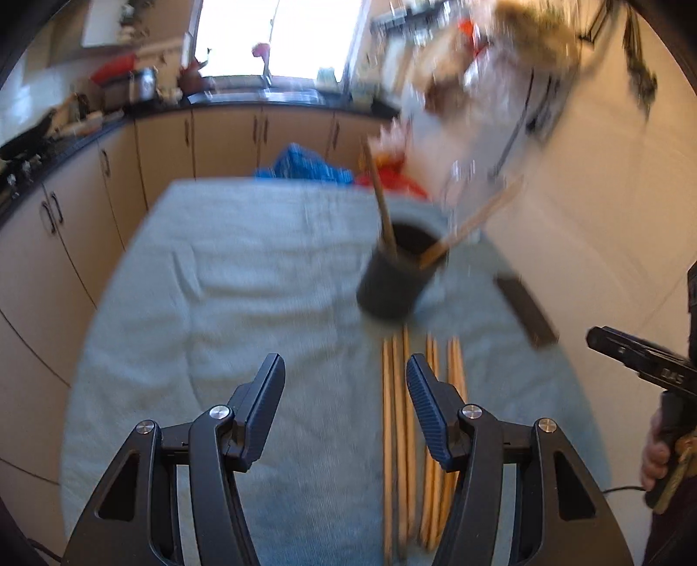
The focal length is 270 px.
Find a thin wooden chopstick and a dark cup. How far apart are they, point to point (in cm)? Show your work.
Thin wooden chopstick: pixel (397, 372), depth ~ 26.9 cm
Dark cup: pixel (393, 281), depth ~ 27.4 cm
Offset in the image plane ~ 9.5 cm
Depth offset = 27.4 - 26.9 = 0.5 cm
Distance = sqrt(offset in the image plane**2 + depth offset**2) = sqrt(9.5**2 + 0.5**2) = 9.5 cm
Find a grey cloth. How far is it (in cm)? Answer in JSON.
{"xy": [235, 272], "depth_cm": 31.9}
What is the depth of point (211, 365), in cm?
22.9
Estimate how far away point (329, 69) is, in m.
1.357
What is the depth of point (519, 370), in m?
0.306
